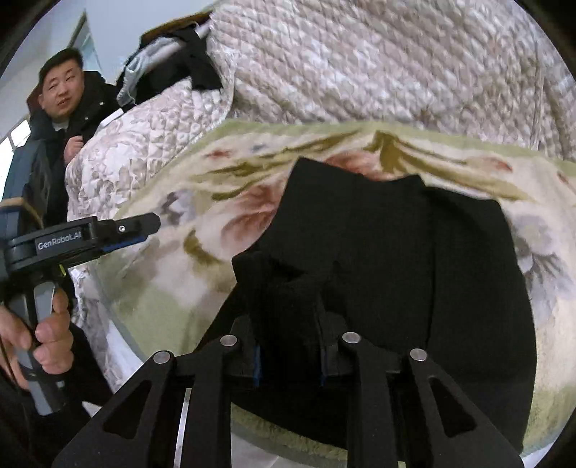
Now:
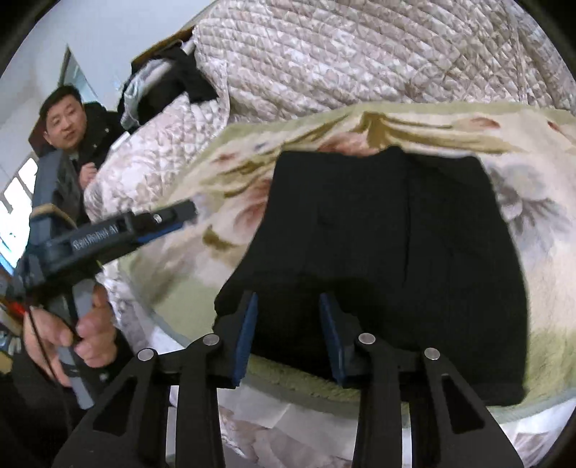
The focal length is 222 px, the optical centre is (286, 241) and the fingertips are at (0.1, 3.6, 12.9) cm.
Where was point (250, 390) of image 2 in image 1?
[236, 438]
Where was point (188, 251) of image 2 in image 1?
[165, 257]
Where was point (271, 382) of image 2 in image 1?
[259, 436]
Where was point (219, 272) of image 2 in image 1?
[199, 290]
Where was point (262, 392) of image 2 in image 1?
[249, 443]
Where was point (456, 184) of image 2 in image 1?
[478, 229]
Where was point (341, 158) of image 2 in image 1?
[359, 178]
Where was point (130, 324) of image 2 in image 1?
[94, 328]
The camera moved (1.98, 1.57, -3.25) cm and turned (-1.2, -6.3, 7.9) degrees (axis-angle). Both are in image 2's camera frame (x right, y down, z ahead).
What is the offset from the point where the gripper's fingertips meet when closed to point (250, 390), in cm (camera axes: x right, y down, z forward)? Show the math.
Match in image 1: (236, 438)
Lens distortion: too large to triangulate
Estimated depth ~ 12.7 cm
Right of the camera ~ -2.5 cm
Down from the camera ~ 10.4 cm
From the fingertips = (right, down, depth) - fingertips = (-2.5, 10.4, 12.7) - (0.1, 3.6, 12.9) = (-2.6, 6.8, -0.2) cm
Between the fingers? no
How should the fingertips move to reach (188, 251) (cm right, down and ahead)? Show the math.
Match in image 1: (165, 257)
Lens distortion: too large to triangulate
Estimated depth ~ 25.7 cm
Right of the camera ~ -12.3 cm
Down from the camera ~ 1.3 cm
From the fingertips = (right, down, depth) - fingertips = (-12.3, 1.3, 25.7) - (0.1, 3.6, 12.9) = (-12.4, -2.3, 12.8) cm
Between the fingers? no
